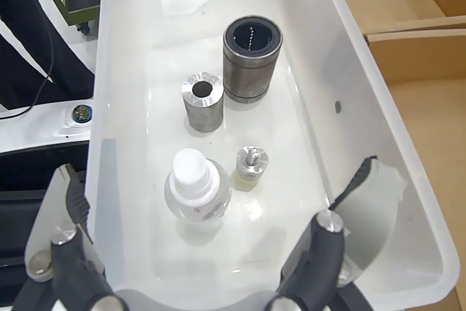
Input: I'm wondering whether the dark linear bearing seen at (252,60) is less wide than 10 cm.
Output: yes
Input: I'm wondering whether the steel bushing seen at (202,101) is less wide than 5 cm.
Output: yes
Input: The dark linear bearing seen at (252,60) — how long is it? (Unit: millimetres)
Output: 79
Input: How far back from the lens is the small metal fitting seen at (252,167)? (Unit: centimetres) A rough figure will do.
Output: 19
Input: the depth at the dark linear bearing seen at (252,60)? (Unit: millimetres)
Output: 200
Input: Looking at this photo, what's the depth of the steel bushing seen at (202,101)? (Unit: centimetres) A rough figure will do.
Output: 21
